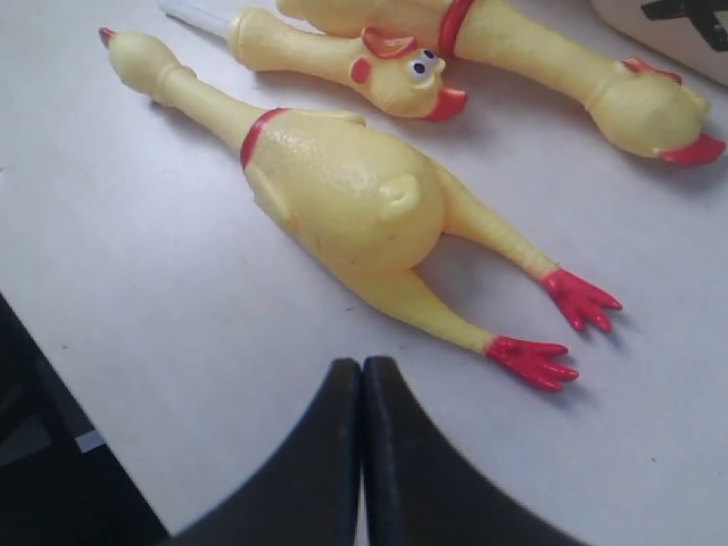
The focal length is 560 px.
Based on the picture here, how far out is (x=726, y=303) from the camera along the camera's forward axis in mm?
299

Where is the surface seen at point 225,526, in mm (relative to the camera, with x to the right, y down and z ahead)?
(-15, 30, 62)

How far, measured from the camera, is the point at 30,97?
45.2cm

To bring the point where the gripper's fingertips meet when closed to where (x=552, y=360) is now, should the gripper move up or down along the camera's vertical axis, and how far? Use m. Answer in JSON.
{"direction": "down", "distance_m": 0.029}

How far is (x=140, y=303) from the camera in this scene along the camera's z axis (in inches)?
14.77

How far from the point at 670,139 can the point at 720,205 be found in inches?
1.96

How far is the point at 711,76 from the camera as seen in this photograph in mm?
317

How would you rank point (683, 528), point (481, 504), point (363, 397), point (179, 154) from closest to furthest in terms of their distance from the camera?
1. point (481, 504)
2. point (363, 397)
3. point (683, 528)
4. point (179, 154)

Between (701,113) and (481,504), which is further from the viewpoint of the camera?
(701,113)

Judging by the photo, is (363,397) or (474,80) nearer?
(363,397)

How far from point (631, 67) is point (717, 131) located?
67 mm

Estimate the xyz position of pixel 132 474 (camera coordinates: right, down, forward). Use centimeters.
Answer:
(-13.9, 13.6, 34.3)

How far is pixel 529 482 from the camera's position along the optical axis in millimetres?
293

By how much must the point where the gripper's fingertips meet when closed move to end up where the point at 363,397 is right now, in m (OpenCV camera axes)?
(0.001, -0.006, -0.023)

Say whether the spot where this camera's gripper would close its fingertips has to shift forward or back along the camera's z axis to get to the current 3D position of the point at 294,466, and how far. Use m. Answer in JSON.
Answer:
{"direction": "back", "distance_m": 0.044}

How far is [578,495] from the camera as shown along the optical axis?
0.287 m

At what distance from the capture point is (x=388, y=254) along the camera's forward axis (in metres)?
0.291

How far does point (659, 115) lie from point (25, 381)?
0.534 m

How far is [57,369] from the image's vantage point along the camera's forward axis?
0.375 meters

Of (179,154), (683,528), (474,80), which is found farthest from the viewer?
(179,154)

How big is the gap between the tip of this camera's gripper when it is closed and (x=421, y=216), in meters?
0.172

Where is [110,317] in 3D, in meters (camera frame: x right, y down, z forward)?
(-0.167, 0.046, 0.377)

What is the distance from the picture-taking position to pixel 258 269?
0.364 metres

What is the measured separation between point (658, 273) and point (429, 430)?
0.890ft

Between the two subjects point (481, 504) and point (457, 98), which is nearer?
point (481, 504)

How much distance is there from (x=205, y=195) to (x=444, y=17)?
194 millimetres
